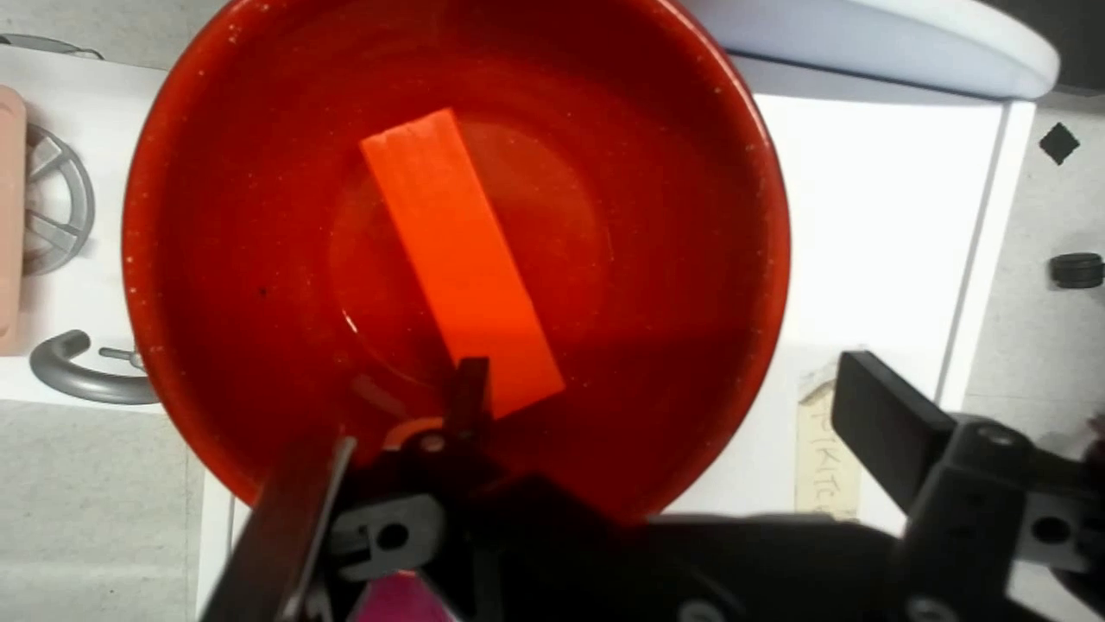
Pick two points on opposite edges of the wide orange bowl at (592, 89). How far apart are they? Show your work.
Actual size ≈ 15.8 cm
Opposite edges: (124, 259), (788, 259)
Apparent size = 788 − 124 = 664 px
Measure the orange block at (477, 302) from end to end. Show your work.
Actual size ≈ 9.0 cm
Opposite edges: (404, 124), (521, 407)
Apparent size = √((521 − 404)² + (407 − 124)²) = 306 px
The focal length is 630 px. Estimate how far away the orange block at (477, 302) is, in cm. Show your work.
Distance from the camera = focal length × actual size ÷ apparent size = 630 × 9.0 ÷ 306 = 18.5 cm
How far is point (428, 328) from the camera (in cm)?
20.4
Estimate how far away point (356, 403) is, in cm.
19.1
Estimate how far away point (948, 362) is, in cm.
22.4
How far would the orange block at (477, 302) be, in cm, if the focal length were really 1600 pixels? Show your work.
Distance from the camera = focal length × actual size ÷ apparent size = 1600 × 9.0 ÷ 306 = 47.1 cm
